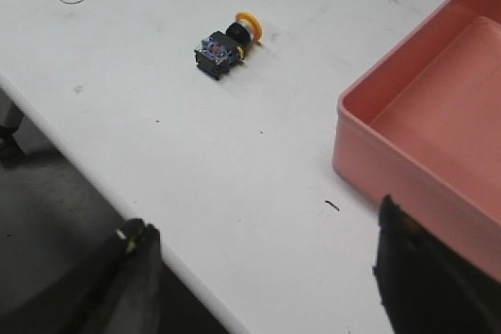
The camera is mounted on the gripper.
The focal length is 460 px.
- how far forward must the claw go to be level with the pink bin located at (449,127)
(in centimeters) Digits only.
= 34.6
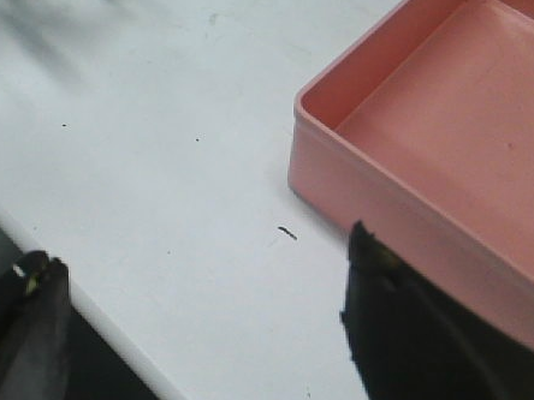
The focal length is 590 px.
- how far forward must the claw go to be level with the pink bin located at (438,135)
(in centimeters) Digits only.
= 34.6
